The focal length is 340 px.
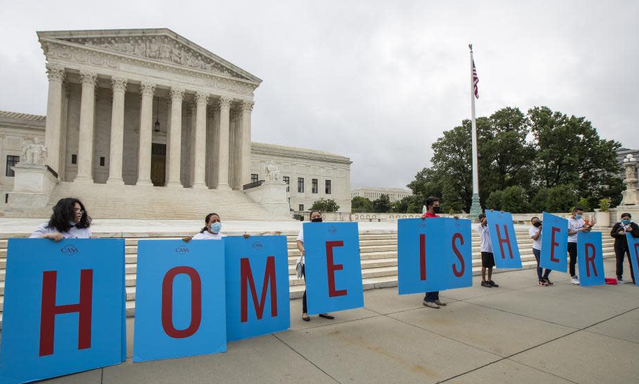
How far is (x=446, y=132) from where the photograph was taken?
47255mm

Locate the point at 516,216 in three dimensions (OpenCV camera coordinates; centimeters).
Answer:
(1574, 198, 2755)

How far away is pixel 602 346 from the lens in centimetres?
449

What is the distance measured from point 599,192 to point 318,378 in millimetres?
49395

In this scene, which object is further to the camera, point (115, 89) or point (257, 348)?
point (115, 89)

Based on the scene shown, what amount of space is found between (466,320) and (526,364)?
64.6 inches

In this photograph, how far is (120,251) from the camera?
3.92 m

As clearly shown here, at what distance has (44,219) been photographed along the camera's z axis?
1829 cm

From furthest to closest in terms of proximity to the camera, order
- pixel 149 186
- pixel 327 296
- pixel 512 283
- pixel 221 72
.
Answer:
pixel 221 72 → pixel 149 186 → pixel 512 283 → pixel 327 296

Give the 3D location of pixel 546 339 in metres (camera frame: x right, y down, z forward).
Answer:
(3.08, 2.00, 4.70)

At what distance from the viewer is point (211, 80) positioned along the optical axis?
3346 centimetres

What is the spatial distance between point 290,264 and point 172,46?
30.9 meters

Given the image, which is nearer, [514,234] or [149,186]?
[514,234]

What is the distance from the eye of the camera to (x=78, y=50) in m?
27.9

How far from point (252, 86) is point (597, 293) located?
33.3 metres

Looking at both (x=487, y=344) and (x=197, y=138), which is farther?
(x=197, y=138)

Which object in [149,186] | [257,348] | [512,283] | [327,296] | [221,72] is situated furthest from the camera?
[221,72]

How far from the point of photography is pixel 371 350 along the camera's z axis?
4225 mm

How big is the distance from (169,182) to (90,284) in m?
29.1

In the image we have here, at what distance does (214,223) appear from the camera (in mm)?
4893

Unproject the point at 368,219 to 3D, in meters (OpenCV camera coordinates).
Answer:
(4.42, 2.48, 30.76)

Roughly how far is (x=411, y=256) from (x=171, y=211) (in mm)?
20734

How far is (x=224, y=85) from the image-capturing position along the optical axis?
3407cm
